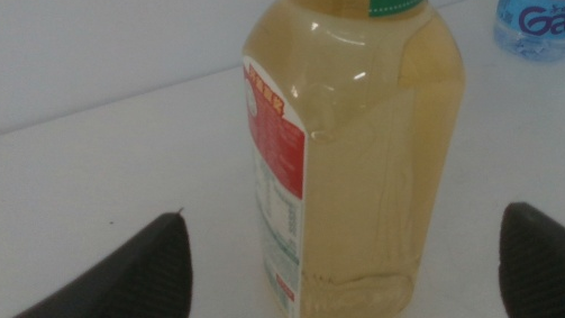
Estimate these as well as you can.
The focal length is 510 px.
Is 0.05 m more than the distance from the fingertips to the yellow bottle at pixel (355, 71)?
no

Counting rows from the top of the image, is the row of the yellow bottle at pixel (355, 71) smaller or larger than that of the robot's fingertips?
smaller

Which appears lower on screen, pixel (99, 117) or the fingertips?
the fingertips

